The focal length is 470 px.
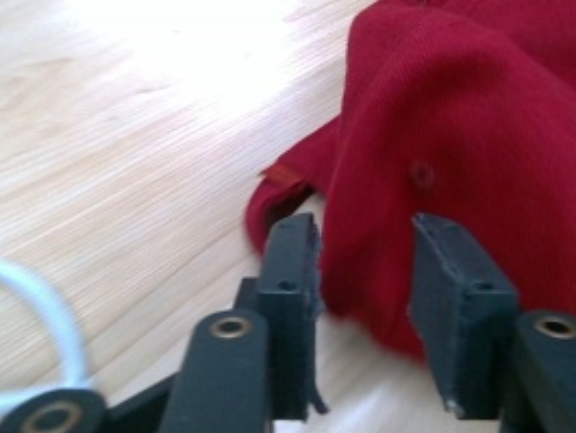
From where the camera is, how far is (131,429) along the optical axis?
2.59 inches

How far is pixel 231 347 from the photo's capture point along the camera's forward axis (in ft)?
0.220

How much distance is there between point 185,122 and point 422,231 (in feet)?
0.509

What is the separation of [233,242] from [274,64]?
0.109 metres

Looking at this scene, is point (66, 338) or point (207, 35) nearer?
point (66, 338)

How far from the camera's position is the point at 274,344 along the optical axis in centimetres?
7.8

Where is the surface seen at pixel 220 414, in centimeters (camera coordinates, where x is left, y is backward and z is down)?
(0.8, -5.4, 2.3)

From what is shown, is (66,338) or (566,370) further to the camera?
(66,338)

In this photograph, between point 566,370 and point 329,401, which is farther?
point 329,401

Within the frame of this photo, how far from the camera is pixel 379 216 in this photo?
0.415 ft

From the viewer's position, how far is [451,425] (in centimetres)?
14.5

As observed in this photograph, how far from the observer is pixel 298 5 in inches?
10.90

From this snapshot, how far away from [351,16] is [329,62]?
0.139 feet

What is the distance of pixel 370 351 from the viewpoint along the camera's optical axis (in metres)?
0.160

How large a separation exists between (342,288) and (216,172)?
0.301 feet

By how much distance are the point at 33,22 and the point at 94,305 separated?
7.46 inches

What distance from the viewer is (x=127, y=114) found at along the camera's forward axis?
23.1cm

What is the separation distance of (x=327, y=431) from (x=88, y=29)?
24.6 cm

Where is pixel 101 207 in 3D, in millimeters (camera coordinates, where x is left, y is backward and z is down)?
(77, -200, -4)

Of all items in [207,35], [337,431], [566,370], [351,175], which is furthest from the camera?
[207,35]

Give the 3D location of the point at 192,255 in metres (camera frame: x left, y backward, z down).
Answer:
(0.037, -0.185, 0.015)

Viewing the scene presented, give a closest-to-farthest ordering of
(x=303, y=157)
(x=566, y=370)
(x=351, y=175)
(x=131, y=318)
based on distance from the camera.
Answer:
1. (x=566, y=370)
2. (x=351, y=175)
3. (x=131, y=318)
4. (x=303, y=157)

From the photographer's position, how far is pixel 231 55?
253 mm
